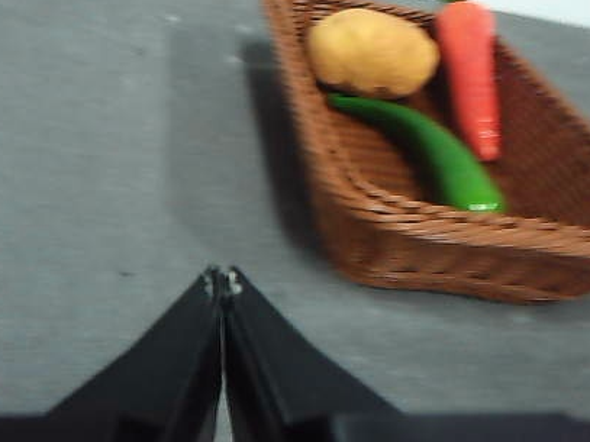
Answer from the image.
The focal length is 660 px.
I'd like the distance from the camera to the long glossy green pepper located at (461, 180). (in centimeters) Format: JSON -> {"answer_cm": 36.0}
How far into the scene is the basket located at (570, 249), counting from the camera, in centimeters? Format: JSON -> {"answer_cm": 28.8}
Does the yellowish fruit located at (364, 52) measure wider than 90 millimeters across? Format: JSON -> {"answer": false}
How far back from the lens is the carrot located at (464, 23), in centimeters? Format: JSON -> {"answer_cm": 49.3}
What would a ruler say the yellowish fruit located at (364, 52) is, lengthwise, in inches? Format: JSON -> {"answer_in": 3.6}
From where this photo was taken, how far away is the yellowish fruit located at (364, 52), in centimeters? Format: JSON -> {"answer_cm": 45.9}
